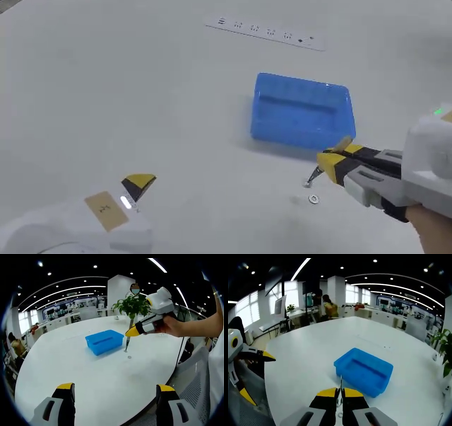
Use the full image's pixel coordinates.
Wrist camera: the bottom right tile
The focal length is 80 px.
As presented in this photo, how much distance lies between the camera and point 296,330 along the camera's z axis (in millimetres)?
666

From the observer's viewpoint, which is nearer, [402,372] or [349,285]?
[402,372]

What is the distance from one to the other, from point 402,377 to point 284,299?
0.987 meters

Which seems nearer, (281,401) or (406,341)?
(281,401)

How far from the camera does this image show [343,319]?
0.954 meters

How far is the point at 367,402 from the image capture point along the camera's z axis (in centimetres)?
16.8

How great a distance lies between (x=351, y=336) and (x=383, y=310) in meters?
5.328

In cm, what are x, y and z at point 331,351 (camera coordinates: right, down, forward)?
(-3.8, 4.5, 38.3)

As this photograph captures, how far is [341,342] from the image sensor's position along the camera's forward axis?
0.454 meters

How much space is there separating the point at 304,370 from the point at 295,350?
16.0cm

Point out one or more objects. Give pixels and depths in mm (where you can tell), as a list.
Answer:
- tweezers (340,383)
- container (363,370): 275 mm

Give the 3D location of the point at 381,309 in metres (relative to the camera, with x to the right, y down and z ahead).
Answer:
(2.787, -2.222, 4.604)

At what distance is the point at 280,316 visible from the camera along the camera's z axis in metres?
0.628

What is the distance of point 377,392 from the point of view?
15.7cm

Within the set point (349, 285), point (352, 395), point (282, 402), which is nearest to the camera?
point (352, 395)

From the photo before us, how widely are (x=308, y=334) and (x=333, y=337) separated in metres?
0.205

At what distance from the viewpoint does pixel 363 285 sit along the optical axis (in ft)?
15.833

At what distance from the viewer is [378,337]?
1.730 ft
